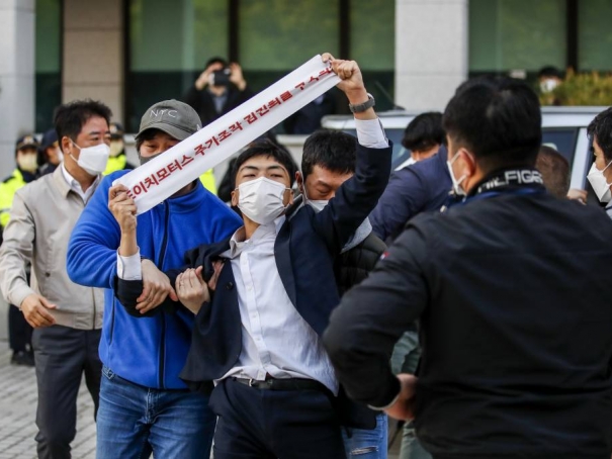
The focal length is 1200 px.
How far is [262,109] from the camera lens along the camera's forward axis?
4.31 metres

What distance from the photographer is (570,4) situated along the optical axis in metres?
15.8

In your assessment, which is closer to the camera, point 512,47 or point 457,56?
point 457,56

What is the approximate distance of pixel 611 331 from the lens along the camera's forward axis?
126 inches

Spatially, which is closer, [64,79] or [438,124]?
[438,124]

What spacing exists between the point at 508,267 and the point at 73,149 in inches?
134

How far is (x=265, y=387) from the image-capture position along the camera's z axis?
4112mm

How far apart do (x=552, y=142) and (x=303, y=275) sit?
161 inches

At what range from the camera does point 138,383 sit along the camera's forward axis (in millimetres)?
4547

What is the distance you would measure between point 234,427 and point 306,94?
1.20 m

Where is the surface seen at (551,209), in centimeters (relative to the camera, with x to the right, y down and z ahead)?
(64, -5, 313)

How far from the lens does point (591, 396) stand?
3.12m

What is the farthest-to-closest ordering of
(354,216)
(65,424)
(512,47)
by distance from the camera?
(512,47)
(65,424)
(354,216)

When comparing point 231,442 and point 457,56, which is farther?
point 457,56

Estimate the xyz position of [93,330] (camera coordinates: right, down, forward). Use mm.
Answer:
(-1048, 497, 5911)

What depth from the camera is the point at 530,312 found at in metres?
3.05

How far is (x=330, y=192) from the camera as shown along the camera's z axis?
4618 millimetres

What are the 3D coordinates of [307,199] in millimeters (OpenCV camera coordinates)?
(4, -113, 4535)

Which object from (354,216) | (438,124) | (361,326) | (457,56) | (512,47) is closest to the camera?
(361,326)

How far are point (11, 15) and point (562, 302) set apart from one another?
12.1m

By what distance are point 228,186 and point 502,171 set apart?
18.2ft

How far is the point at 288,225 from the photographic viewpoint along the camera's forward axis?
168 inches

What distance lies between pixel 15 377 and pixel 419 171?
196 inches
